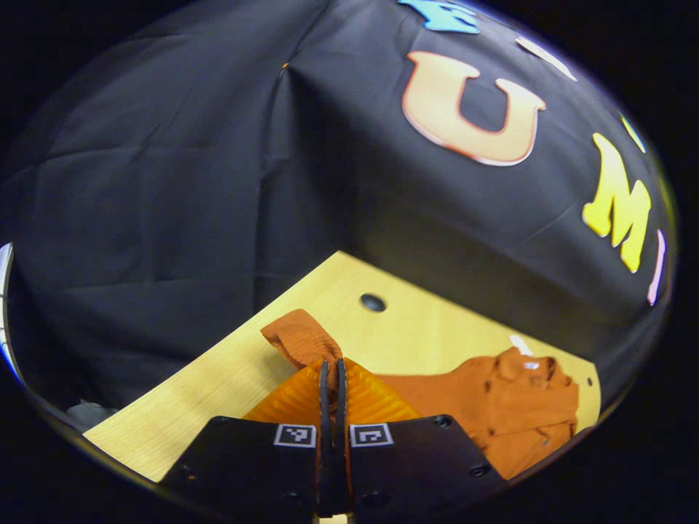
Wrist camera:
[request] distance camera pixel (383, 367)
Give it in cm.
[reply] 30.2 cm
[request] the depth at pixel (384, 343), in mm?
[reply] 351 mm
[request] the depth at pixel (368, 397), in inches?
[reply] 3.7 in
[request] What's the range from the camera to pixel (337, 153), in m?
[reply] 0.453 m
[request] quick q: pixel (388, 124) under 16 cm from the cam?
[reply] no
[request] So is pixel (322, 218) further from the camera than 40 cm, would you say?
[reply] yes
